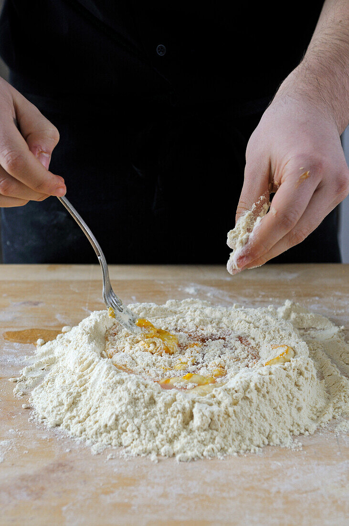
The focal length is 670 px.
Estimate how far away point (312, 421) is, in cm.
50.3
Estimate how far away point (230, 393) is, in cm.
48.9
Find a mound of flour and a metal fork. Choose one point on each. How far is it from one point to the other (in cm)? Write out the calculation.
Mound of flour: pixel (190, 412), depth: about 48.0 cm
Metal fork: pixel (106, 285), depth: about 62.2 cm
Difference across the image: about 11.3 cm
Depth difference = 62.2 - 48.0 = 14.2 cm
Distance = sqrt(difference across the image^2 + depth difference^2) = sqrt(11.3^2 + 14.2^2) = 18.1 cm
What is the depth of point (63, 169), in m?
0.789
